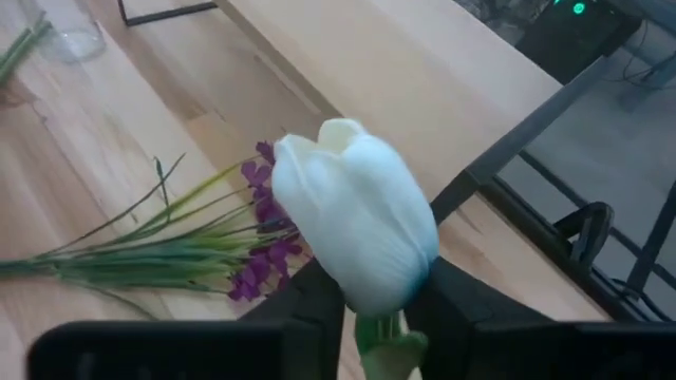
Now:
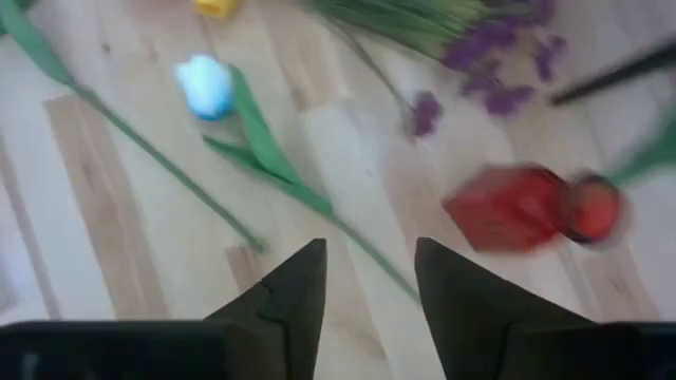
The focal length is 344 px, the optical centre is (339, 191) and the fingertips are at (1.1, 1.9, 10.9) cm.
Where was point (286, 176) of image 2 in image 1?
out of view
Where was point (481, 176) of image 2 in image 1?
out of view
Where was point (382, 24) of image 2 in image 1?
[161, 277]
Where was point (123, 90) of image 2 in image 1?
out of view
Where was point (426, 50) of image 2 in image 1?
[212, 287]
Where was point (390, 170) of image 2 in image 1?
out of view
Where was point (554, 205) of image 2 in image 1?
out of view
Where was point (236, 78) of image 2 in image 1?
out of view
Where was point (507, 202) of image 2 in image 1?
out of view
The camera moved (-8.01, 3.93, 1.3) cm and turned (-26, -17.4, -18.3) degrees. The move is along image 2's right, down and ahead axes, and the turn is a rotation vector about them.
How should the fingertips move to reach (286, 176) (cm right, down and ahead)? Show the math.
In image 1: out of view, so can't triangulate
Depth ≈ 25.0 cm
Right of the camera = (x - centre x) × depth / focal length = (286 - 339) × 25.0 / 344 = -3.9 cm
Down from the camera = (y - centre y) × depth / focal length = (176 - 191) × 25.0 / 344 = -1.1 cm
Offset = (right, down, depth) - fingertips = (-3.9, -1.1, 25.0) - (1.1, 1.9, 10.9) = (-5.0, -3.0, 14.1) cm
Between the fingers? no
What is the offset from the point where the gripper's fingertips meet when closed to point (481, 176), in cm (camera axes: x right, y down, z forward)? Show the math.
In image 1: out of view, so can't triangulate
Depth ≈ 26.5 cm
Right of the camera = (x - centre x) × depth / focal length = (481 - 339) × 26.5 / 344 = 10.9 cm
Down from the camera = (y - centre y) × depth / focal length = (176 - 191) × 26.5 / 344 = -1.2 cm
Offset = (right, down, depth) - fingertips = (10.9, -1.2, 26.5) - (1.1, 1.9, 10.9) = (9.8, -3.1, 15.6) cm
Between the fingers? no
